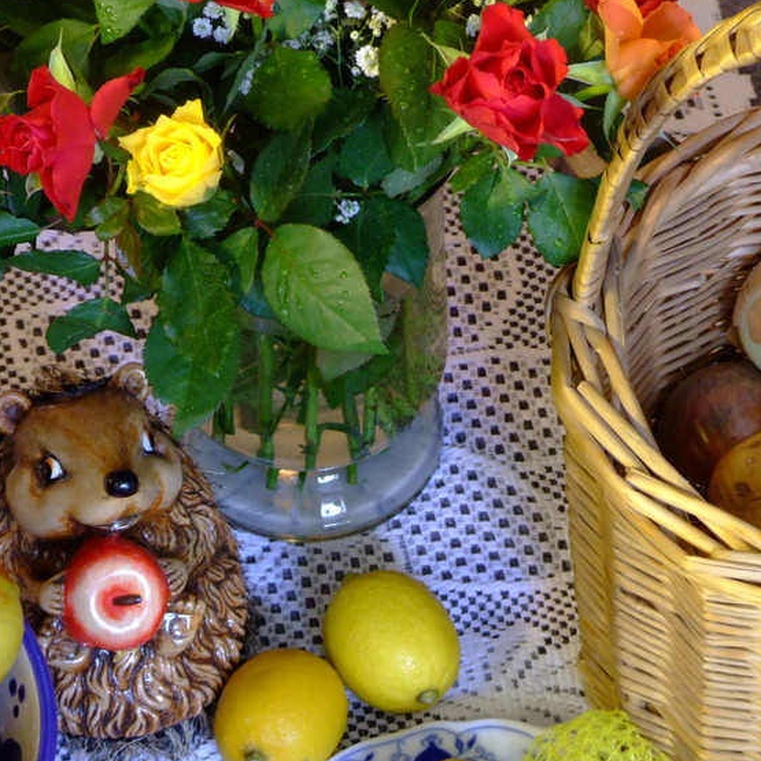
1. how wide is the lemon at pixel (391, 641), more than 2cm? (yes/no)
yes
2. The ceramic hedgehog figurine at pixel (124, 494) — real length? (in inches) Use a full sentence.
Lengthwise, the ceramic hedgehog figurine at pixel (124, 494) comes in at around 5.9in.
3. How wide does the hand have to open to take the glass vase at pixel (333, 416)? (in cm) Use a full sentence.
To fit around the glass vase at pixel (333, 416), the fingers should spread 9.9cm.
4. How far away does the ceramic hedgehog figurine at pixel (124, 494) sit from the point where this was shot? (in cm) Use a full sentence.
Relative to the camera, the ceramic hedgehog figurine at pixel (124, 494) sits at a depth of 77.8cm.
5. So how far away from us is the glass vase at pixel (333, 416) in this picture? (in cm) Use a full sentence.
Along the camera's viewing axis, the glass vase at pixel (333, 416) is 85.7cm out.
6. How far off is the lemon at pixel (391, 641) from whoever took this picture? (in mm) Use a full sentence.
From the lens, the lemon at pixel (391, 641) is about 823mm away.
